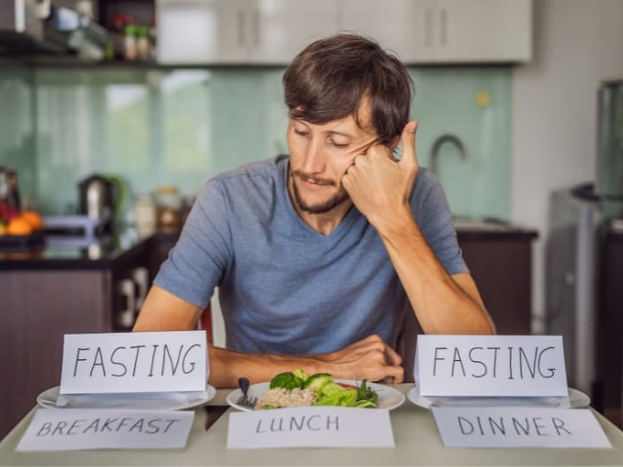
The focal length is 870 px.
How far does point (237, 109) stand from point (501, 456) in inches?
128

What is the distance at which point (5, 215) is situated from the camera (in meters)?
3.25

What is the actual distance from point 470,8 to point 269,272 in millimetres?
2454

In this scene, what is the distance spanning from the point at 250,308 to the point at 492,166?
2630 millimetres

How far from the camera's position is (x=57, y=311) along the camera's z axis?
2.76 meters

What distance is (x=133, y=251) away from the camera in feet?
10.4

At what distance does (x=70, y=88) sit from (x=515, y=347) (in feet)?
10.8

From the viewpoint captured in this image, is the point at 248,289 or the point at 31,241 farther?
the point at 31,241

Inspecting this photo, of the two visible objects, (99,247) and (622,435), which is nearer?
(622,435)

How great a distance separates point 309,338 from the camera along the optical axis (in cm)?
173

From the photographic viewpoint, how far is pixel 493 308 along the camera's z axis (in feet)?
12.2

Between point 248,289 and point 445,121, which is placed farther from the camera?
point 445,121

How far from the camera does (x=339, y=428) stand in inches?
41.1

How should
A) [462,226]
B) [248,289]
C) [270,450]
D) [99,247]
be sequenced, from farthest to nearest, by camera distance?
[462,226]
[99,247]
[248,289]
[270,450]

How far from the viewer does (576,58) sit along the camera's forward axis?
4064 millimetres

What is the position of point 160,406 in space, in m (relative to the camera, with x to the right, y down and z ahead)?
(-0.20, 0.23, 1.17)

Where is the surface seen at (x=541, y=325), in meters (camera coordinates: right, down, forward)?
(1.08, 0.43, 4.14)

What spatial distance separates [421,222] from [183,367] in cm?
79

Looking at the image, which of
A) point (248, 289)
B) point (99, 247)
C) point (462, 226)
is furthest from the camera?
point (462, 226)

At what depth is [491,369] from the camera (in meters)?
1.18

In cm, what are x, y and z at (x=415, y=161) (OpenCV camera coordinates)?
(19, -13, 160)

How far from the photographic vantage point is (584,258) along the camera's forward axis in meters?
3.62

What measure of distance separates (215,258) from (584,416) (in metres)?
0.79
